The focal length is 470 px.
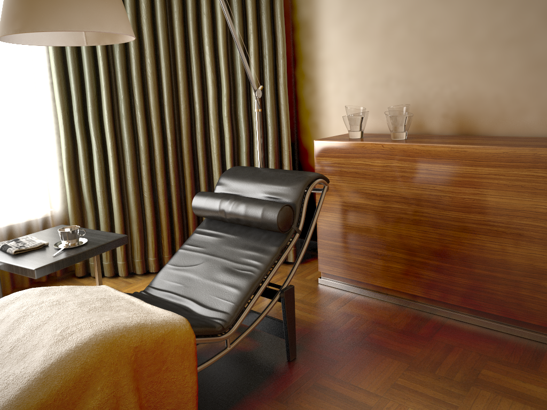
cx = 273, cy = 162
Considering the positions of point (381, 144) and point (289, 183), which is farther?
point (381, 144)

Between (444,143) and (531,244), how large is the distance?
1.97ft

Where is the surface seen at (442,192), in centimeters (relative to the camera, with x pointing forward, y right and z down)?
(234, 83, 15)

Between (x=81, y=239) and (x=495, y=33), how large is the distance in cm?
236

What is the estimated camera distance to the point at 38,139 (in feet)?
9.95

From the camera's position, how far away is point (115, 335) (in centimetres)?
142

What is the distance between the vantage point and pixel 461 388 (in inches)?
73.2

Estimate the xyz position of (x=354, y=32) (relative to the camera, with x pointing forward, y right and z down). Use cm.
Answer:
(299, 51, -83)

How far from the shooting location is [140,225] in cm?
314

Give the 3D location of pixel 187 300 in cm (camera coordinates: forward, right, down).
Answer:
(200, -36, 59)

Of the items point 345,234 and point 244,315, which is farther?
point 345,234

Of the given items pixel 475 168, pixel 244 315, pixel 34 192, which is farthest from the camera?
pixel 34 192

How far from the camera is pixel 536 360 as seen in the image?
6.63 feet

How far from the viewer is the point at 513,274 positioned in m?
2.18

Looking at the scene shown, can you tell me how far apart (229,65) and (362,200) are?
4.21 ft

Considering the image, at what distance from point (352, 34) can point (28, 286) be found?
2.61 m

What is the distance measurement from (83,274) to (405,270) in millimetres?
2109

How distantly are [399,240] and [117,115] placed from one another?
193cm

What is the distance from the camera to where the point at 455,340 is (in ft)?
7.23

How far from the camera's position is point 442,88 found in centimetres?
270

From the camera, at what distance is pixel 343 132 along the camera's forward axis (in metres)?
3.15

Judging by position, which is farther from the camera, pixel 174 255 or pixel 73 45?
pixel 174 255

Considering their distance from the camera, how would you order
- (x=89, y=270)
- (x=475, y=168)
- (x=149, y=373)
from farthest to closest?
(x=89, y=270) → (x=475, y=168) → (x=149, y=373)
